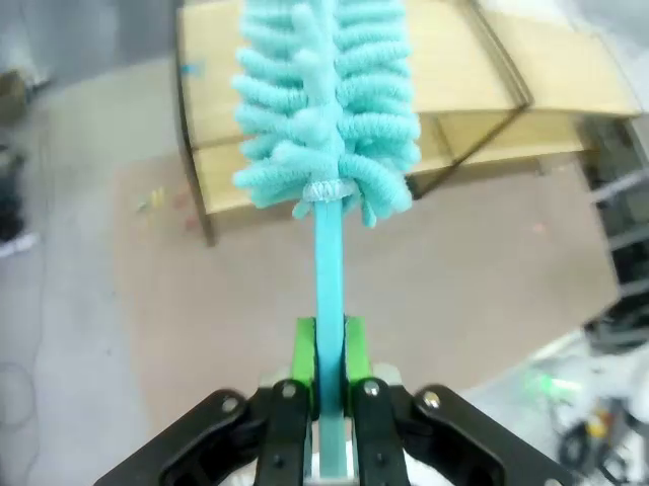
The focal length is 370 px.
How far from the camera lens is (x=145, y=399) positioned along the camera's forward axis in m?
0.54

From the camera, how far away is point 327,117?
0.12m

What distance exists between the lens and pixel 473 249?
2.436 ft

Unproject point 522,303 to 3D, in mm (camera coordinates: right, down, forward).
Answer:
(441, 121, 744)

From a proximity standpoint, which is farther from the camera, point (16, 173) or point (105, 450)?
point (16, 173)

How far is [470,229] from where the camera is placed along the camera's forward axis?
2.468 ft

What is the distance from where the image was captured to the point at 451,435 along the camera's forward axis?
91 mm

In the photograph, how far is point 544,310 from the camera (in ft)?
2.48

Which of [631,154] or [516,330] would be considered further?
[631,154]

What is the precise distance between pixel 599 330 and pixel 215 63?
7.621 feet

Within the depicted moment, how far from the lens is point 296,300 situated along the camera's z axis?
639 millimetres

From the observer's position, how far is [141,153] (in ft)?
4.92

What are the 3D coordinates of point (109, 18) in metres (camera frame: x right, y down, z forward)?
(-1.307, -1.388, 1.621)

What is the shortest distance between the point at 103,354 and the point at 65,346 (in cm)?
19.3

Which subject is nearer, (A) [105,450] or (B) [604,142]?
(A) [105,450]

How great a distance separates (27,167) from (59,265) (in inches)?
22.43

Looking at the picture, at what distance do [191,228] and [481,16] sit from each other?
58.5 centimetres

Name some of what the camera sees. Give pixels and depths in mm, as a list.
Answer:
- shelves (446, 91): 382 mm
- teal fluffy duster (325, 101): 120 mm
